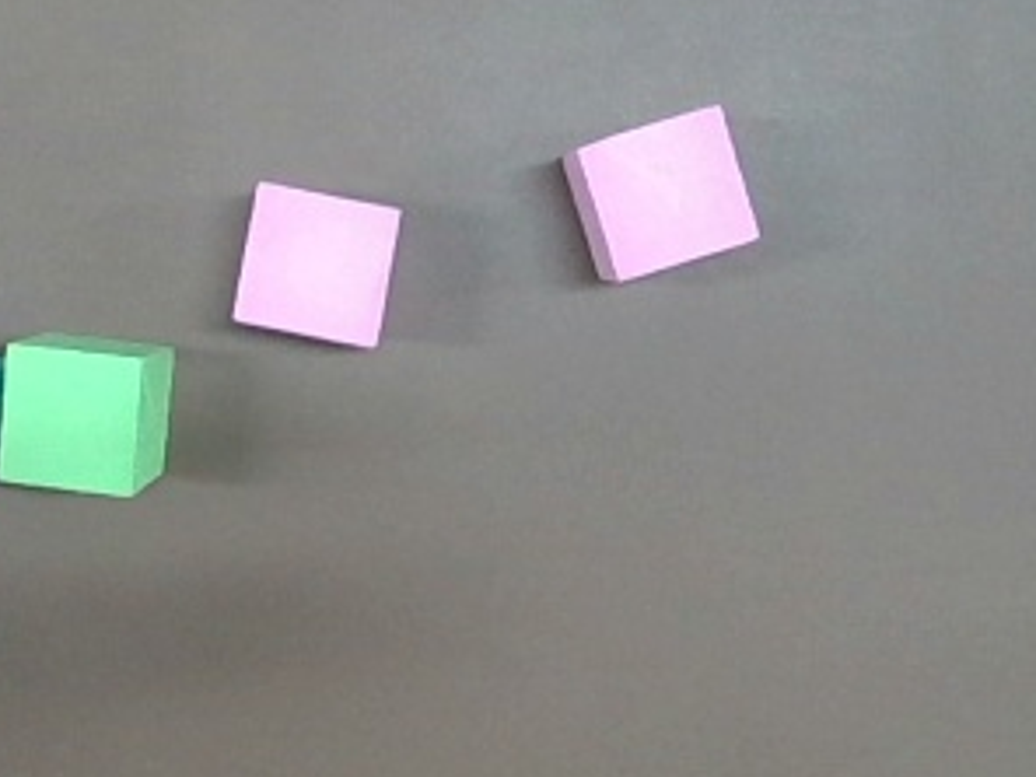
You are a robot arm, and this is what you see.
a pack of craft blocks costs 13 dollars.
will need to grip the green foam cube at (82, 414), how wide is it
7.5 centimetres
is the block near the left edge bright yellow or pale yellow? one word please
green
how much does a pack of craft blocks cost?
a pack costs 13 dollars.
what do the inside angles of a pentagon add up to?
540 degrees
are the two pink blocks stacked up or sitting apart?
sitting apart
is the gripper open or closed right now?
i can't tell, because no part of the gripper is visible in the photo.
